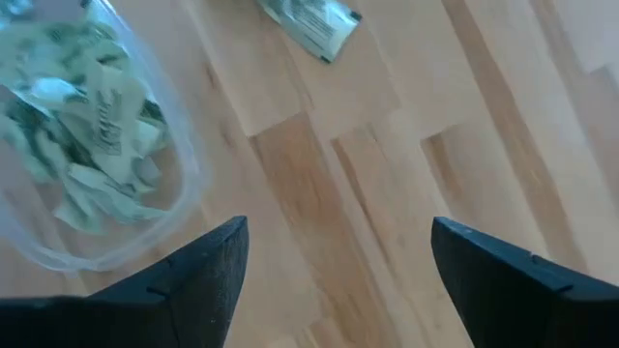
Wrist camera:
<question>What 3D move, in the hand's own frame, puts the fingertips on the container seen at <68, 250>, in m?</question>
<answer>left 0.164 / down 0.056 / forward 0.068</answer>
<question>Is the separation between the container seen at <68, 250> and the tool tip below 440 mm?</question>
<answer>yes</answer>
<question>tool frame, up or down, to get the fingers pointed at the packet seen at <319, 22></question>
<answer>up</answer>
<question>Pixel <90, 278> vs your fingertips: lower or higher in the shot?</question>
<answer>lower</answer>
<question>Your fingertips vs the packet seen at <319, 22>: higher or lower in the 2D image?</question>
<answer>lower</answer>
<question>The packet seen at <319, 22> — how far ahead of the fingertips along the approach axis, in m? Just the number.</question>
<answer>0.099</answer>
